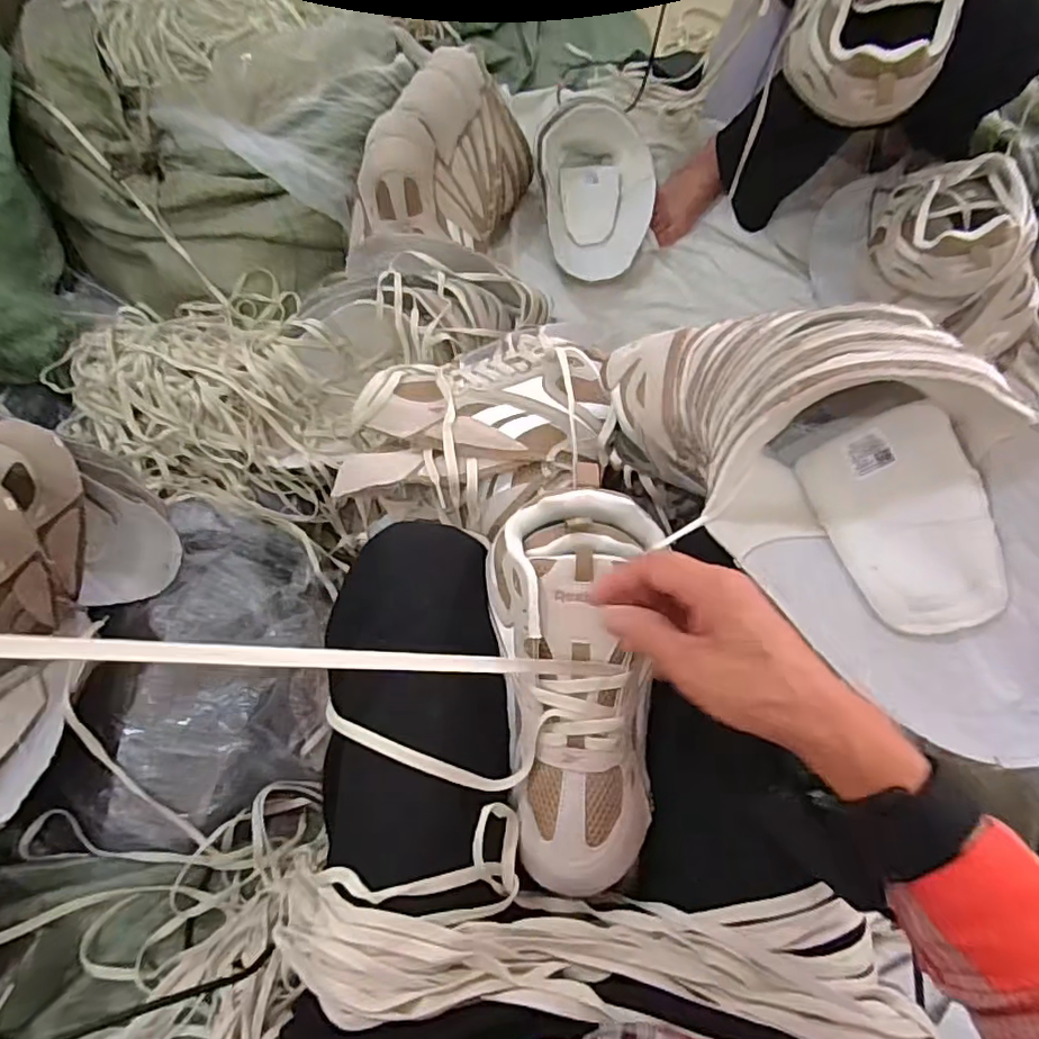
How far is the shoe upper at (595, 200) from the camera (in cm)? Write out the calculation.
Opposite edges: (584, 96), (612, 279)
Physical span ≈ 27.9 cm
Apparent span = √((612 - 584)² + (279 - 96)²) = 185 px
Focal length ≈ 650 px
Depth = focal length × physical span / apparent span = 650 × 27.9 / 185 = 98.0 cm
